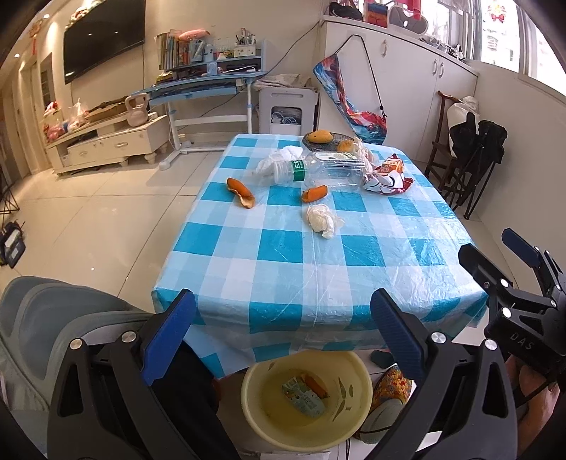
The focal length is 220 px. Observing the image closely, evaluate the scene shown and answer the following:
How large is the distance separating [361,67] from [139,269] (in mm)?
1616

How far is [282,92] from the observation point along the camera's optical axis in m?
1.184

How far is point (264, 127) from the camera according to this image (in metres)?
1.365

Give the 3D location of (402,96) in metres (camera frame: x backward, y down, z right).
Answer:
(-1.092, -0.897, 0.809)

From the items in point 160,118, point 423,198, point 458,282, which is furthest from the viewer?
point 160,118

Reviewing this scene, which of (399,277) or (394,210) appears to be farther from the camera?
(394,210)

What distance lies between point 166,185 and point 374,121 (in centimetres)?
138.5

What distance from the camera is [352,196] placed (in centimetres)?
37.7

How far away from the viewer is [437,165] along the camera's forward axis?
132.3 centimetres

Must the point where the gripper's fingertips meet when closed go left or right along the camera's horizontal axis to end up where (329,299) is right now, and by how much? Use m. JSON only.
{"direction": "right", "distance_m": 0.053}

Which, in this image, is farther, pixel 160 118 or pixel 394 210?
pixel 160 118

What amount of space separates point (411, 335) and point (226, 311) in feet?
0.623

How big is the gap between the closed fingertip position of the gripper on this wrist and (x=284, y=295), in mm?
102

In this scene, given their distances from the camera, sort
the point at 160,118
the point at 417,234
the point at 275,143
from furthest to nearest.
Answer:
the point at 160,118 → the point at 275,143 → the point at 417,234

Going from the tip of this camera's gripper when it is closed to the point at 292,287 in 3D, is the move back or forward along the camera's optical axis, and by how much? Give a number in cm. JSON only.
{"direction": "forward", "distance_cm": 10.4}

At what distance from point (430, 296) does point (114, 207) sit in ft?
4.865

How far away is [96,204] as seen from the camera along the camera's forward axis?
1069mm

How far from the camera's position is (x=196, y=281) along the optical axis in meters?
0.233

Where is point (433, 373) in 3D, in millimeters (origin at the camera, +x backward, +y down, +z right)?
(-45, 45, 48)

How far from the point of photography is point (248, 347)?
26.6 centimetres

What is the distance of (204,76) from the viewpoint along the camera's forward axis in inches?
35.90

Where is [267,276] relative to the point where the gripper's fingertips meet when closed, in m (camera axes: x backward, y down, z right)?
(-0.115, 0.018, -0.015)

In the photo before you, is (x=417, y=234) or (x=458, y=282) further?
(x=417, y=234)

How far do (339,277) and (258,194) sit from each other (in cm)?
19.8

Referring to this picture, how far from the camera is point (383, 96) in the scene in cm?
111.6

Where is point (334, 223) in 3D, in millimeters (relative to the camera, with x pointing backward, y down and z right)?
(-320, -9, 80)

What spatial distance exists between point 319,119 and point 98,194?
164.2 centimetres
